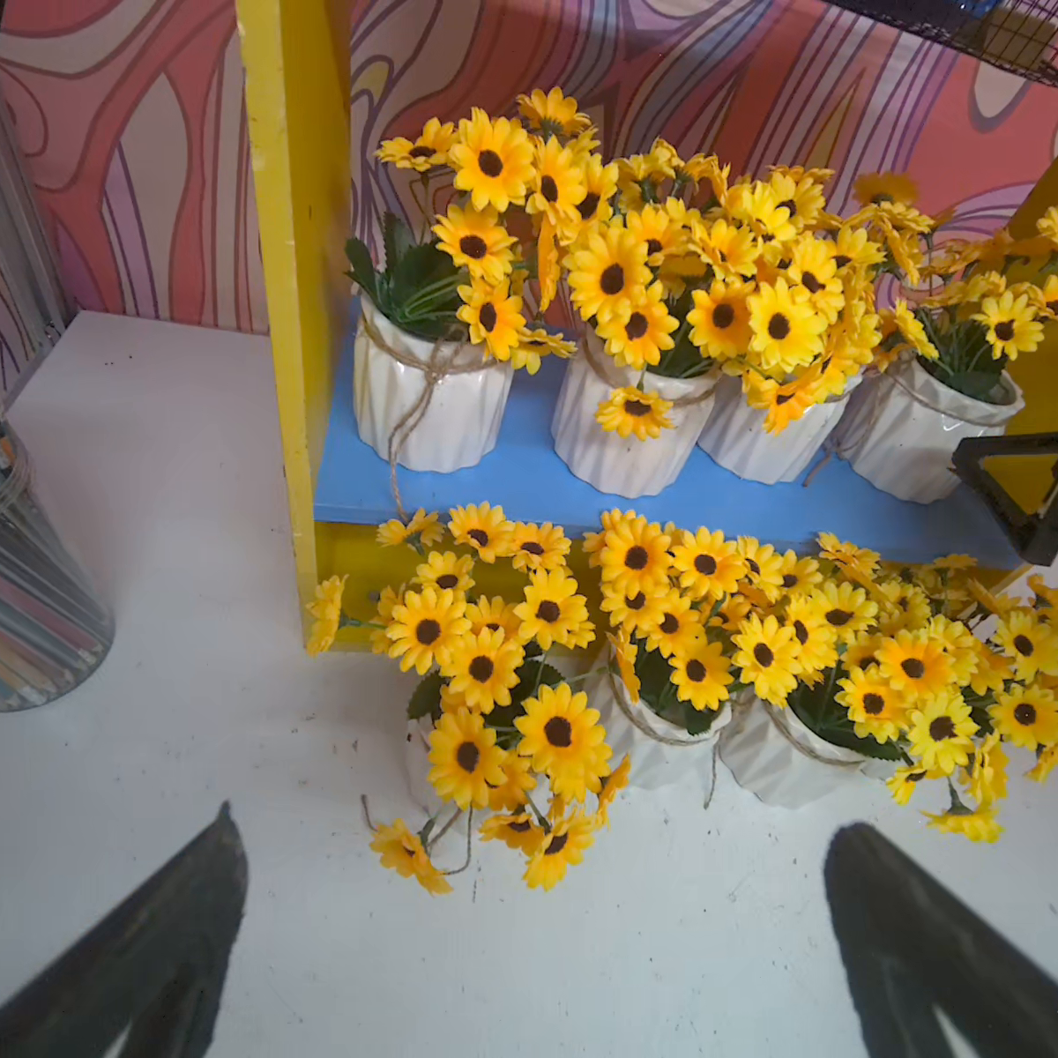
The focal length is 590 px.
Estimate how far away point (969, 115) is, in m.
0.582
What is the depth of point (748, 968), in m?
0.345
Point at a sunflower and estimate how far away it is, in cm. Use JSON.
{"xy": [489, 160], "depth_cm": 24.0}
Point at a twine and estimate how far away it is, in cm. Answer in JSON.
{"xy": [436, 368], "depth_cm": 29.5}
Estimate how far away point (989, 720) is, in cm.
35.7
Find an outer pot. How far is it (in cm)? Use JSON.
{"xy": [454, 435], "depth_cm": 32.7}
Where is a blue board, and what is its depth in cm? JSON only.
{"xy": [519, 479], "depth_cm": 35.9}
